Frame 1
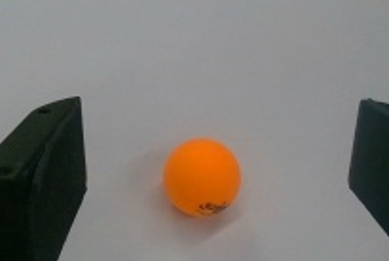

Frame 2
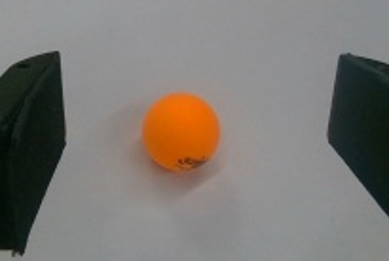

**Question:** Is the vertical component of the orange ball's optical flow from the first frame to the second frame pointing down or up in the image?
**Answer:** up

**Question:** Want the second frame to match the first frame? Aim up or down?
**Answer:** up

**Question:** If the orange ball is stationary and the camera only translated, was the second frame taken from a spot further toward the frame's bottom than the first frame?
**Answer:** yes

